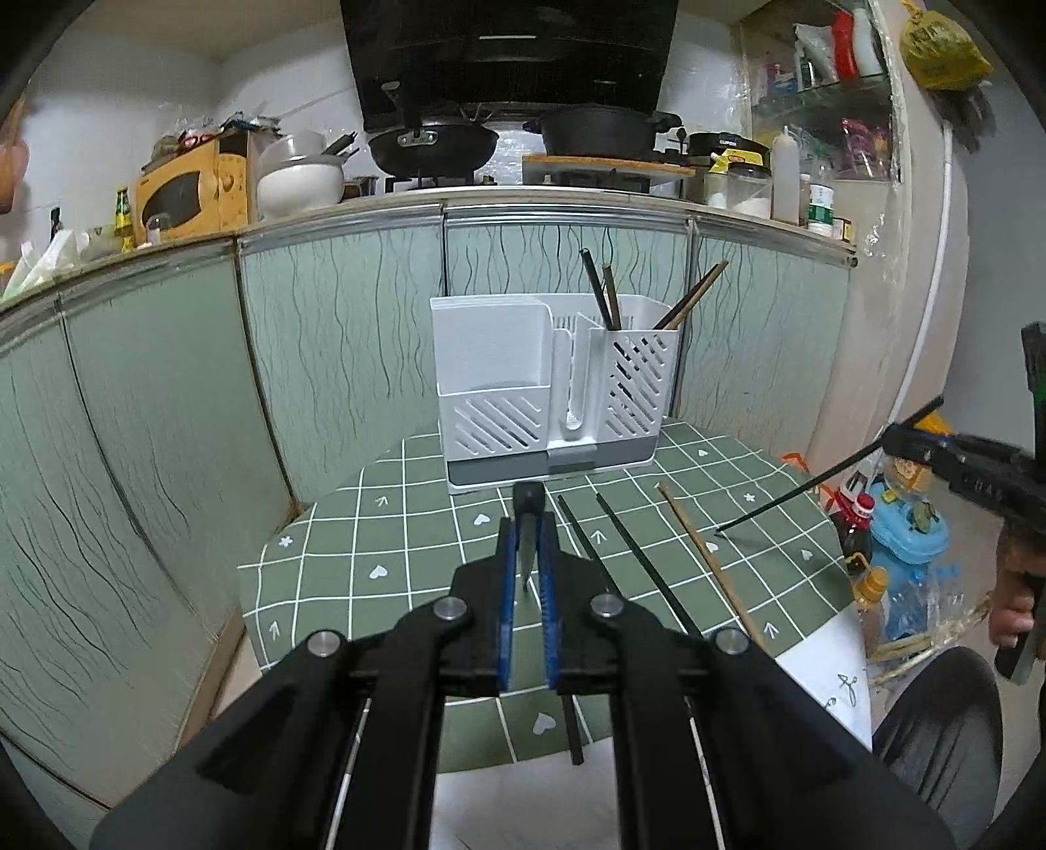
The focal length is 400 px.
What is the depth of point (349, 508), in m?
0.376
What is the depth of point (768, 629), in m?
0.251
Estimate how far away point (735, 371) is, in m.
0.749
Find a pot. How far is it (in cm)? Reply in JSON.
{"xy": [590, 128], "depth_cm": 71.6}
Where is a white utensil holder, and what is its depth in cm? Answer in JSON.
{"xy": [535, 382], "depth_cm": 38.1}
